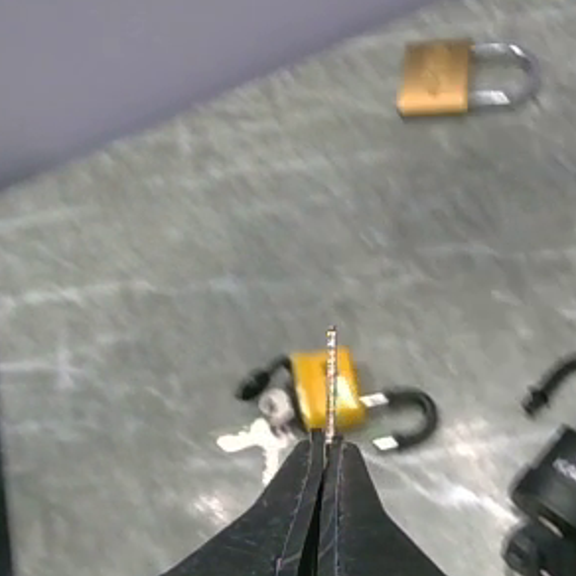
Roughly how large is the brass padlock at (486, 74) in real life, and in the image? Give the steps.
Real size ≈ 9.9 cm
Opposite edges: (403, 80), (537, 71)
Apparent size = sqrt((537 - 403)^2 + (80 - 71)^2) = 134 px
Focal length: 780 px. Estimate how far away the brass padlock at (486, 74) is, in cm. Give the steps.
Distance = focal length * real size / apparent size = 780 * 9.9 / 134 = 57.6 cm
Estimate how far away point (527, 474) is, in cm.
40.0
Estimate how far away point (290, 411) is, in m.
0.457
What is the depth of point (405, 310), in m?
0.494
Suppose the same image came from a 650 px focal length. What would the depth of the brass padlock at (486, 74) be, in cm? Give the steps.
Distance = focal length * real size / apparent size = 650 * 9.9 / 134 = 48.0 cm
